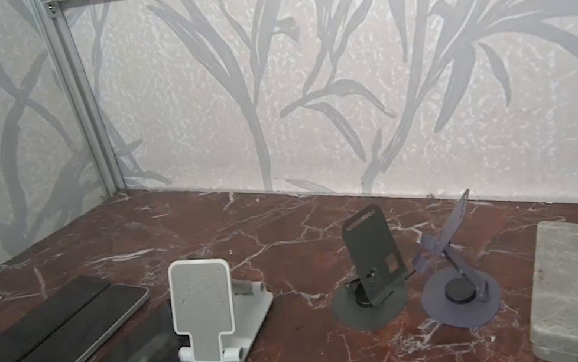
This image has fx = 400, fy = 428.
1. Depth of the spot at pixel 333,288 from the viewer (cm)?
Looks like 49.3 cm.
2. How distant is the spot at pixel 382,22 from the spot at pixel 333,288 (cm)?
Just about 36.0 cm.
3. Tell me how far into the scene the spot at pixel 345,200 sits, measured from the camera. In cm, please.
Depth: 66.3 cm.
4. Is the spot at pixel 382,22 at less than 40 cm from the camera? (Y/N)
N.
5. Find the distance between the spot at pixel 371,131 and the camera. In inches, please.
Depth: 25.7 in.
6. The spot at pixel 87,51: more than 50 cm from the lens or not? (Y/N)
Y.
